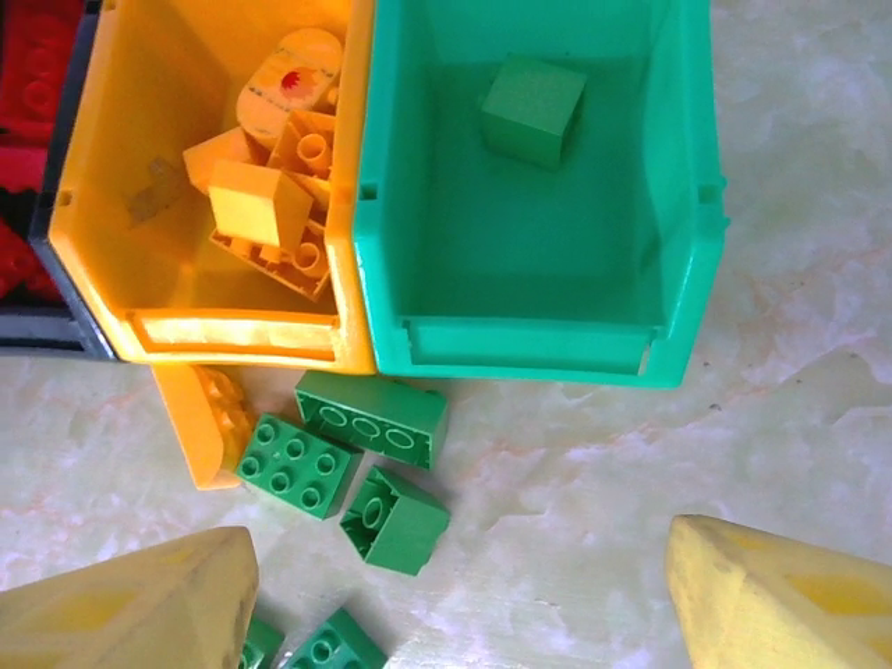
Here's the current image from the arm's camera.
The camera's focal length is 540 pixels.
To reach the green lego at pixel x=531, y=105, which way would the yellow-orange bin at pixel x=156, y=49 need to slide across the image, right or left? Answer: right
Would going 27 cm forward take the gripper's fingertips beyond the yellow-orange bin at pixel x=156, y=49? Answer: Yes
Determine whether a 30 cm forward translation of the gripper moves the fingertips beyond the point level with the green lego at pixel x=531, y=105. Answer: Yes
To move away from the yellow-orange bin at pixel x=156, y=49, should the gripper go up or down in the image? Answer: down
